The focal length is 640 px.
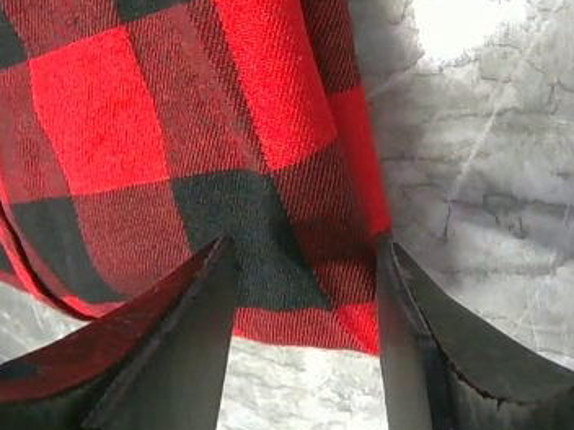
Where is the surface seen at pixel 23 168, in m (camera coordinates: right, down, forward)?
(-0.082, -0.015, 0.205)

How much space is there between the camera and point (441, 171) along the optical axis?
0.503ft

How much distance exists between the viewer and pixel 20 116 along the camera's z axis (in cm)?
19.5

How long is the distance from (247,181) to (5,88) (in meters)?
0.089

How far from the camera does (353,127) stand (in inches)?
5.88

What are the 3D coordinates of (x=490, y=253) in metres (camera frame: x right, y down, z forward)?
(0.051, 0.009, 0.157)

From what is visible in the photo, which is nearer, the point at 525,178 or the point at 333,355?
the point at 525,178

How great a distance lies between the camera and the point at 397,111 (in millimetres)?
152

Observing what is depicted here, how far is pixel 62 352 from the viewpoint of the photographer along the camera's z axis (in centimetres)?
8.6

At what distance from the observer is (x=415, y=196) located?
0.163 metres

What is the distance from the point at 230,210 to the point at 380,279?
0.048 metres

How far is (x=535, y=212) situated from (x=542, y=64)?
0.117 feet

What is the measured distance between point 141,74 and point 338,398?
13.4cm

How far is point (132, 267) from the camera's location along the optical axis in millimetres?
196

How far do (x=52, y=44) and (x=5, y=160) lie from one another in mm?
54

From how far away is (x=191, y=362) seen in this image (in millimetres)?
108

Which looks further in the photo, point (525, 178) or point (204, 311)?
point (525, 178)

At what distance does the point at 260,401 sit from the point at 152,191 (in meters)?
0.124

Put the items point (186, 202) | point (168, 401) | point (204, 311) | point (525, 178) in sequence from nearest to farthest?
point (168, 401), point (204, 311), point (525, 178), point (186, 202)

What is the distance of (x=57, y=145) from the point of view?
18.9 centimetres

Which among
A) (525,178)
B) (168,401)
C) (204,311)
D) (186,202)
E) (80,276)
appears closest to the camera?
(168,401)

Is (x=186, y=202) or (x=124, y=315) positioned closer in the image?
(x=124, y=315)

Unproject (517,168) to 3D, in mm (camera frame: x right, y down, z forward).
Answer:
(52, -10, 140)
